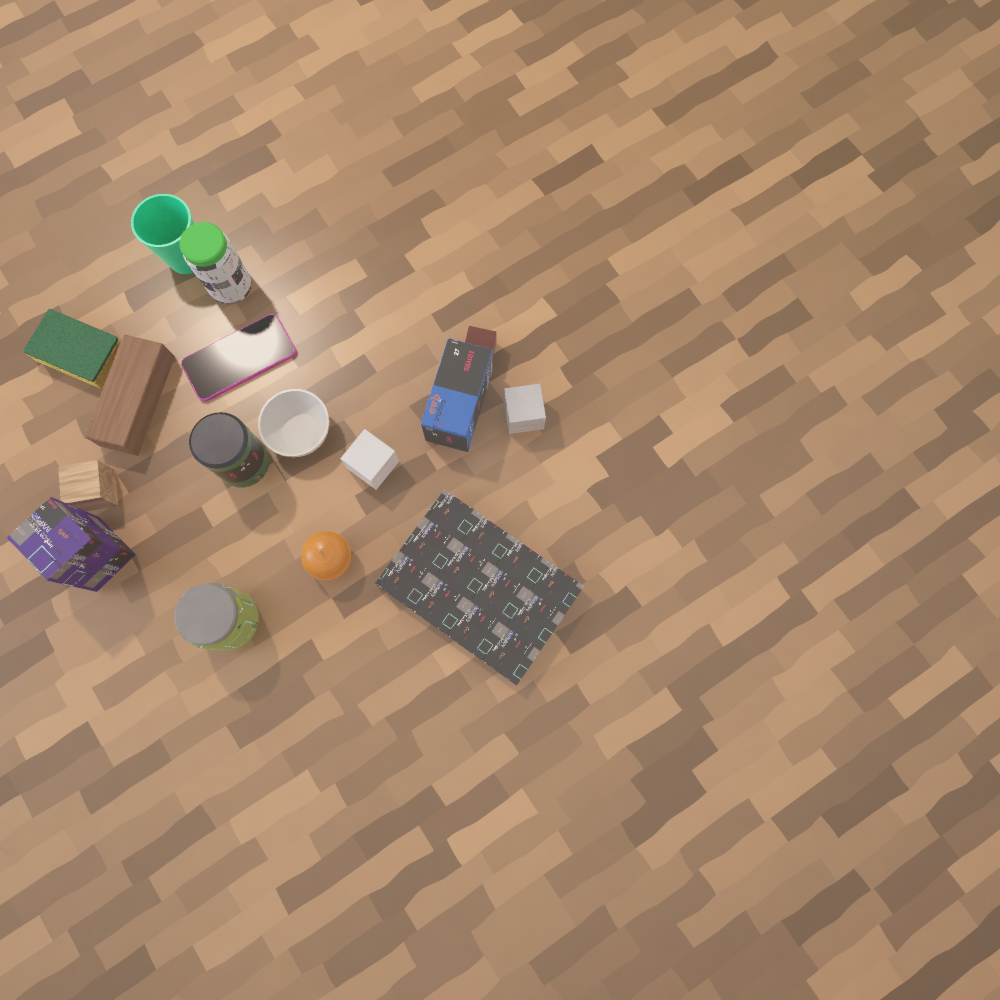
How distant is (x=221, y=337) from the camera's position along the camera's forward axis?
1.16m

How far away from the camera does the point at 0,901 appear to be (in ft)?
3.25

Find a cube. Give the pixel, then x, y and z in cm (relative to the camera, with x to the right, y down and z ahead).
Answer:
(370, 459), at (-17.2, -5.4, 106.7)

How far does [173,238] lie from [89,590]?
52.0 centimetres

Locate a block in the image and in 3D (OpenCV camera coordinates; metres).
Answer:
(88, 485), at (-0.542, -0.019, 1.056)

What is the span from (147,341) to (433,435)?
0.42 m

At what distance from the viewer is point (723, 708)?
105.0 centimetres

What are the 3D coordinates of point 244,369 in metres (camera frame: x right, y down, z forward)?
(-0.363, -0.186, 1.140)

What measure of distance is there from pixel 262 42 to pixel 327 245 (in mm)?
375

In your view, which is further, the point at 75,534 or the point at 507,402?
the point at 507,402

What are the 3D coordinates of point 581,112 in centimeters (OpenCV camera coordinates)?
(12.7, -60.3, 124.8)

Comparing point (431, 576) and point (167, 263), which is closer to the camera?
point (431, 576)

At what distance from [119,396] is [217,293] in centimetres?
19.6

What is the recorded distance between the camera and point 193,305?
3.838 feet

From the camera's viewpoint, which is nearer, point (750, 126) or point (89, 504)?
point (89, 504)

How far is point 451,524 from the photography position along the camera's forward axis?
1.07 metres

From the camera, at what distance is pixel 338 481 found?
3.652 ft

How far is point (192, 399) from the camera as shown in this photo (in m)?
1.14

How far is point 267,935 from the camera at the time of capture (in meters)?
0.98
